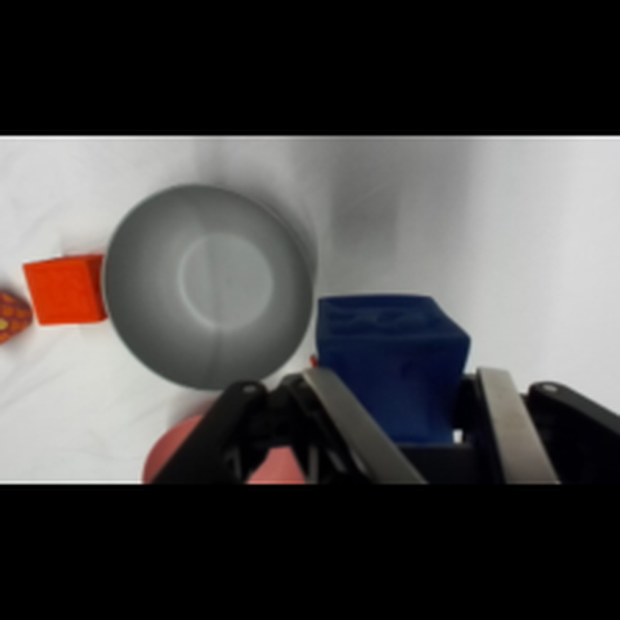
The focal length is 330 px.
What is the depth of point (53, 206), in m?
0.316
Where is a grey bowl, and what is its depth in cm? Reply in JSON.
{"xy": [206, 286], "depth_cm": 32.7}
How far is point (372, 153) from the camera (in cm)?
29.7
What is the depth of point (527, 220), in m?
0.306
